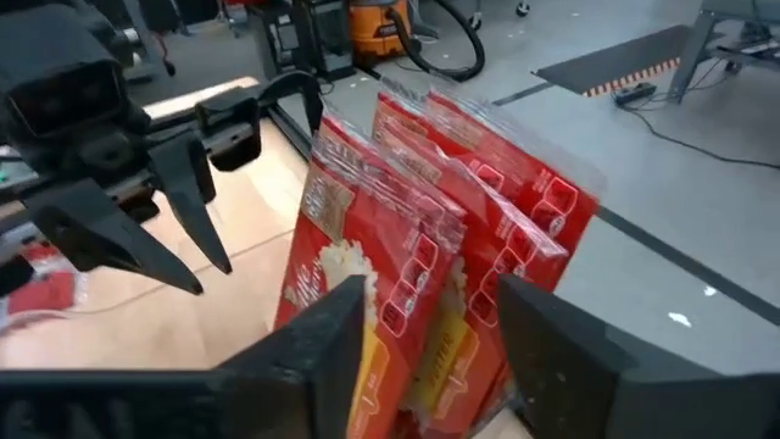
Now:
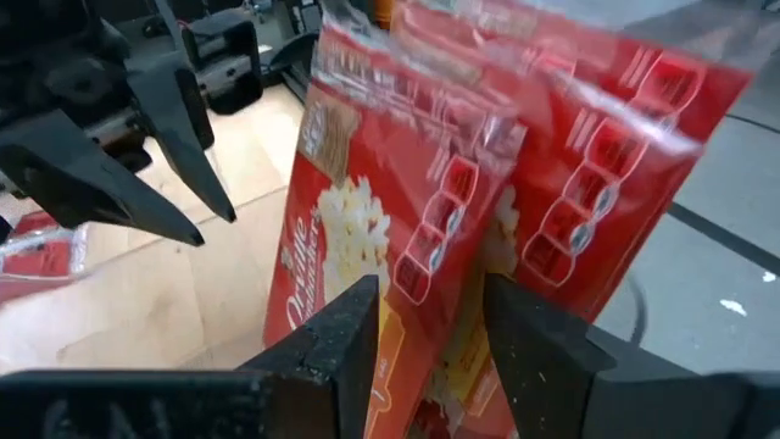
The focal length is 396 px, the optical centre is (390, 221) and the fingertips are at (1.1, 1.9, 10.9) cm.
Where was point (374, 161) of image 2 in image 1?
[365, 230]
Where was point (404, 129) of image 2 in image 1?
[386, 210]
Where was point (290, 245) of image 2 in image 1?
[294, 285]
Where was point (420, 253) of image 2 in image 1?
[399, 301]
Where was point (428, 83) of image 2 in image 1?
[403, 181]
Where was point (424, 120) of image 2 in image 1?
[401, 205]
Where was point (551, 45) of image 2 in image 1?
[490, 159]
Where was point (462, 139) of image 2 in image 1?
[427, 224]
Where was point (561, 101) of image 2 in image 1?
[492, 206]
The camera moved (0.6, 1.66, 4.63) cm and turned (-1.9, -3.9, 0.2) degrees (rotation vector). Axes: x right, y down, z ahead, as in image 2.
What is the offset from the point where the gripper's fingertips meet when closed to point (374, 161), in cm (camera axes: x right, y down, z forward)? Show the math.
Match in image 1: (365, 230)
Lens distortion: small
Corrected for the turn = (365, 230) rotated by (1.9, 3.9, -0.2) degrees = (392, 217)
Disparity in y = 217 - 161 = 56 px
Pixels from centre = 217 - 221 = -4 px
Depth = (focal length × move down - pixels from centre × move ahead) / disparity = (396 × 1.66 - (-4) × 4.63) / 56 = (657.36 - (-18.52)) / 56 = 675.88 / 56 = 12.1 cm
Right of the camera = (x - centre x) × depth / focal length = (374 - 390) × 12.1 / 396 = -0.5 cm
Down from the camera = (y - centre y) × depth / focal length = (161 - 221) × 12.1 / 396 = -1.8 cm
From the fingertips = (right, down, depth) - fingertips = (-0.5, -1.8, 12.1) - (1.1, 1.9, 10.9) = (-1.6, -3.7, 1.2) cm
If I closed now, would that point be between the fingertips? no
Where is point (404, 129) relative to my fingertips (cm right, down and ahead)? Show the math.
Match in image 1: (386, 210)
Lens distortion: small
Corrected for the turn = (386, 210) rotated by (1.9, 3.9, -0.2) degrees = (413, 197)
Disparity in y = 197 - 129 = 68 px
Pixels from centre = 197 - 221 = -24 px
Depth = (focal length × move down - pixels from centre × move ahead) / disparity = (396 × 1.66 - (-24) × 4.63) / 68 = (657.36 - (-111.12)) / 68 = 768.48 / 68 = 11.3 cm
Right of the camera = (x - centre x) × depth / focal length = (404 - 390) × 11.3 / 396 = 0.4 cm
Down from the camera = (y - centre y) × depth / focal length = (129 - 221) × 11.3 / 396 = -2.6 cm
From the fingertips = (right, down, depth) - fingertips = (0.4, -2.6, 11.3) - (1.1, 1.9, 10.9) = (-0.7, -4.5, 0.4) cm
If I closed now, would that point be between the fingertips? no
